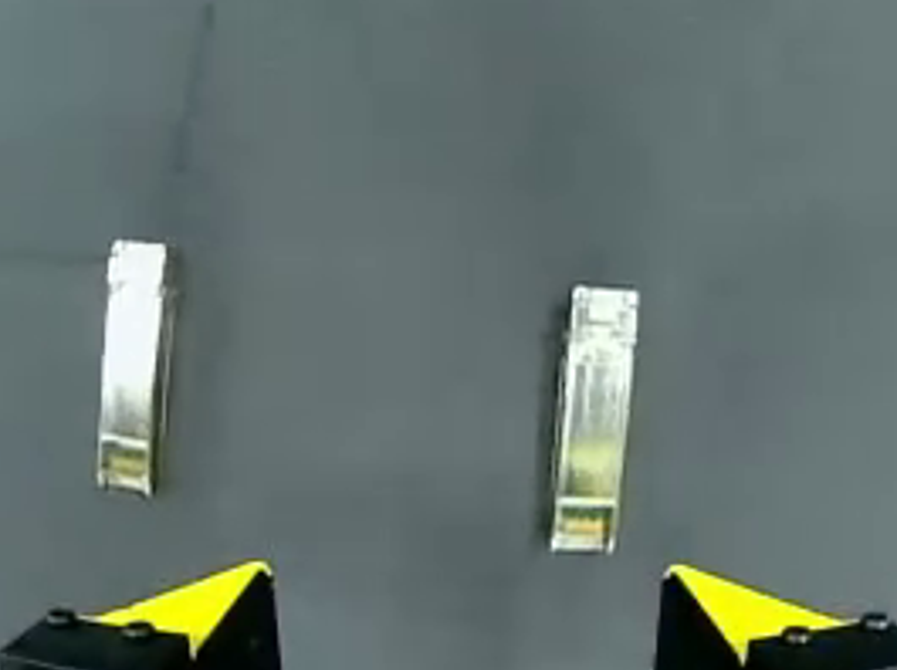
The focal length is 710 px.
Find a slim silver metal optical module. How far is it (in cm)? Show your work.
Pixel: (604, 316)
Opposite edges: (581, 548), (603, 289)
Size in the image = √((603 - 581)² + (548 - 289)²) = 260 px
Physical size ≈ 5.8 cm
Distance = focal length × physical size / size in the image = 710 × 5.8 / 260 = 15.8 cm
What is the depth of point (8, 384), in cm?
15.3
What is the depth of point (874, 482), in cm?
15.6
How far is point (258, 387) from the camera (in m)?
0.155
